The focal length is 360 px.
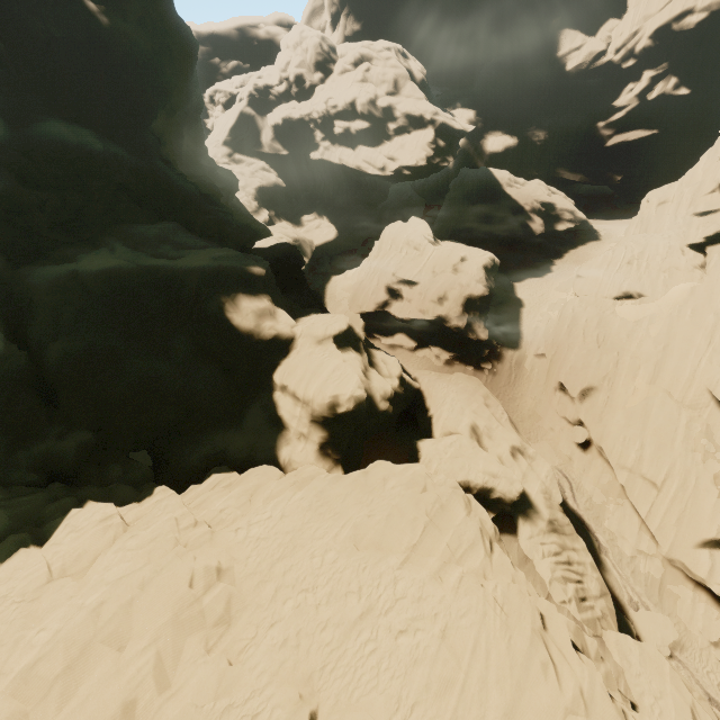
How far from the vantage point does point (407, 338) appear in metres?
38.8

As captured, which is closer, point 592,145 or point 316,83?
point 316,83

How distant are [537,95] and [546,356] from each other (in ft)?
214

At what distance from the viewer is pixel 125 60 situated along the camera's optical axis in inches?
1074

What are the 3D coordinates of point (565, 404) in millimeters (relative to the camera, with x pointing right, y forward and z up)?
(17573, 30812, -3803)

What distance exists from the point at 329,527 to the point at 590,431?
24189mm

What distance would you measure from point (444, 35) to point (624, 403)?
89.1 meters

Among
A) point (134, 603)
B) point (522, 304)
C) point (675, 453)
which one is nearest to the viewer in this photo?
point (134, 603)

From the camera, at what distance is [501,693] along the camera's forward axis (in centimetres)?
1126

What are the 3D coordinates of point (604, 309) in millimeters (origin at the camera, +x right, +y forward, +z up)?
(23258, 34219, 4759)

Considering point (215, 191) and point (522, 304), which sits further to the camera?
point (522, 304)

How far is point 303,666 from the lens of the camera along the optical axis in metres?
11.7

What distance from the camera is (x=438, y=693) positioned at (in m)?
11.0

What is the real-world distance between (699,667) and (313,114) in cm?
6900

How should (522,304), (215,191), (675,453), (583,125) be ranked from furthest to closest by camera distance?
1. (583,125)
2. (522,304)
3. (215,191)
4. (675,453)

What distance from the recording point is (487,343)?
37.9 m

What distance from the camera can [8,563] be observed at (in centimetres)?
1251

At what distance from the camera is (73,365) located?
19.4 m

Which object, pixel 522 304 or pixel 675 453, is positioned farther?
pixel 522 304

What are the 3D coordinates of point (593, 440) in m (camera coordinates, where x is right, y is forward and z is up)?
(18.36, 28.31, -6.33)

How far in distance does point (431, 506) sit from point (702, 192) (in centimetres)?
4674

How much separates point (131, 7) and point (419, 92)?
34591mm

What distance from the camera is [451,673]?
11.4 m
